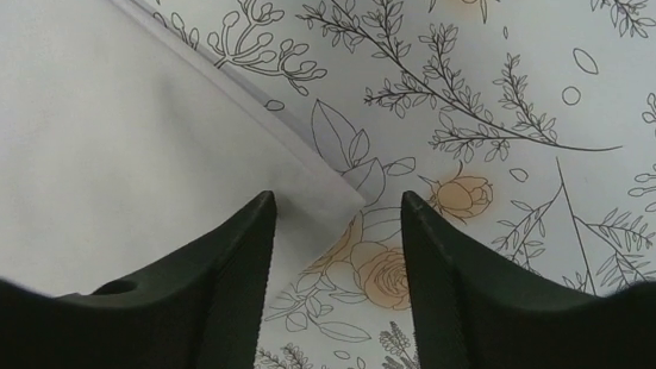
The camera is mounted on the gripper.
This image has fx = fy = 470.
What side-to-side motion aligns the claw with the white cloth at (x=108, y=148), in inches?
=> Left by 3 in
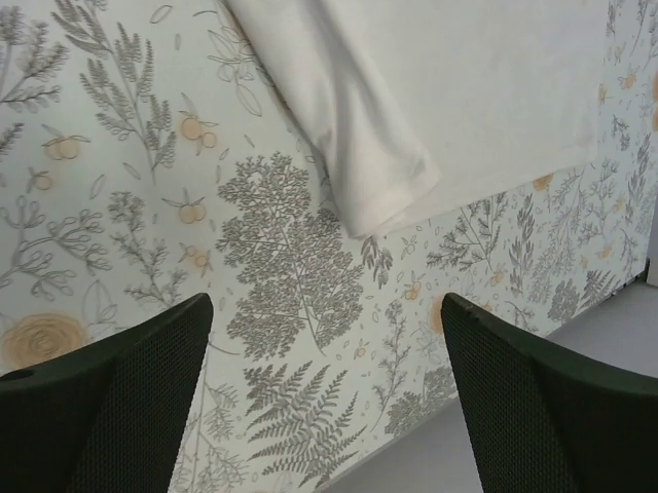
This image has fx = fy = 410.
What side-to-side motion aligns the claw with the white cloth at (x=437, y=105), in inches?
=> Right by 3 in
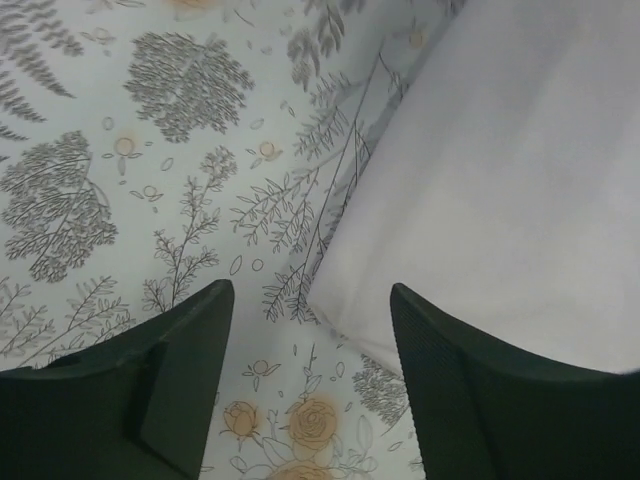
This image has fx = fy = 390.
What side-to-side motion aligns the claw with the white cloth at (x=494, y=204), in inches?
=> Right by 4 in
